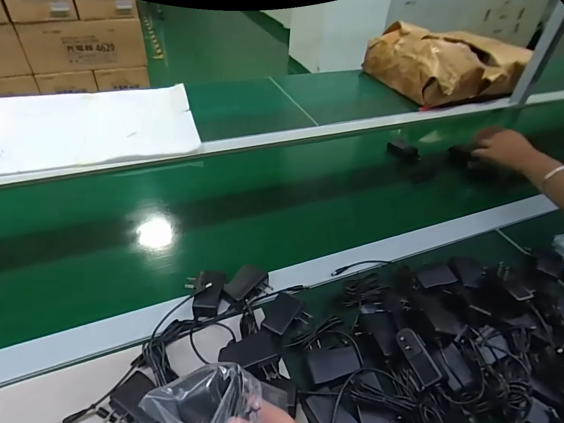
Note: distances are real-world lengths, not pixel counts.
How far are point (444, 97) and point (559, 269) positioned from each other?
2.249 feet

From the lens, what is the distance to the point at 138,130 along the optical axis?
931 mm

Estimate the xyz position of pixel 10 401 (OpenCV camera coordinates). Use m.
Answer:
(-0.310, 0.217, 0.397)

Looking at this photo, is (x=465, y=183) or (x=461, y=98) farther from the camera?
(x=461, y=98)

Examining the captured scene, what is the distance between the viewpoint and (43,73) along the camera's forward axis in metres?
1.944

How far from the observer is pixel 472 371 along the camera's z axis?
1.437 ft

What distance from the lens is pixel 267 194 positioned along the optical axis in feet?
2.641

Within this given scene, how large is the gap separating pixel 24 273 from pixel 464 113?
138.6 centimetres

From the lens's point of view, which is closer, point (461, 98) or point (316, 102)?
point (461, 98)

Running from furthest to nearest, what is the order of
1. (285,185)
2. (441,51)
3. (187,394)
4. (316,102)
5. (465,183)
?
(316,102), (441,51), (465,183), (285,185), (187,394)

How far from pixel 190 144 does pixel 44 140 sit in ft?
1.165

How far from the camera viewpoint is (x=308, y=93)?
162.2 cm

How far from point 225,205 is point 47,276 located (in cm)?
39.6

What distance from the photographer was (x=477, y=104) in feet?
4.088

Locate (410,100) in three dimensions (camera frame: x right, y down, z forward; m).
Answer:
(0.449, -0.387, 1.217)

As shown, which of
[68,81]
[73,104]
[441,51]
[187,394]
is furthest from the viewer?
[68,81]

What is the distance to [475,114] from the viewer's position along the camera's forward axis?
4.191 ft

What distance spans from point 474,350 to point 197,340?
0.366 m

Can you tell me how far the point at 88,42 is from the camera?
1.922 m

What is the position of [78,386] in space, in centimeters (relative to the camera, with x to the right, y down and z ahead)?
(-24.6, 21.2, 42.1)

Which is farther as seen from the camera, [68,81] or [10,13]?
[68,81]

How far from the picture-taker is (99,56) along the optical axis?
78.32 inches

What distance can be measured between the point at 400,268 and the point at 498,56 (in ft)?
3.676
